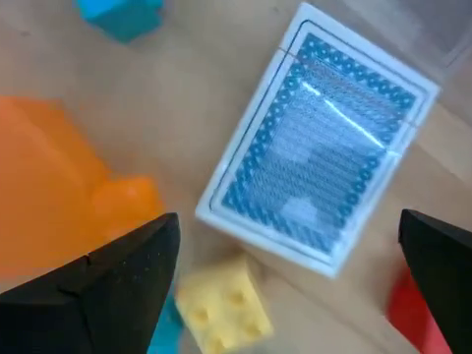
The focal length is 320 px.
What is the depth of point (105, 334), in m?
0.066
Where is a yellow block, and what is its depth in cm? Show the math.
Location: (219, 310)
Edges: (184, 322), (260, 294)
Apparent span = sqrt((260 - 184)^2 + (322 - 294)^2) = 81 px
Physical span ≈ 3.3 cm
Depth = focal length * physical span / apparent span = 320 * 3.3 / 81 = 13.0 cm
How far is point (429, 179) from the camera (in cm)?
15.4
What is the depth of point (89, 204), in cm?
11.8
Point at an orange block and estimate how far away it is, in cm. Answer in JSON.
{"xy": [33, 197], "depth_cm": 11.1}
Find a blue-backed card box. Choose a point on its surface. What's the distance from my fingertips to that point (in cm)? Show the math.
Where the fingertips would meet: at (298, 230), depth ≈ 10.9 cm
Blue-backed card box: at (318, 161), depth ≈ 13.5 cm
Forward = object depth - fingertip depth = 13.5 - 10.9 = 2.6 cm
Right of the fingertips ≈ 1.1 cm
Down from the fingertips ≈ -2.4 cm
Straight-line distance = sqrt(forward^2 + right^2 + down^2) = sqrt(2.6^2 + 1.1^2 + (-2.4)^2) = 3.7 cm
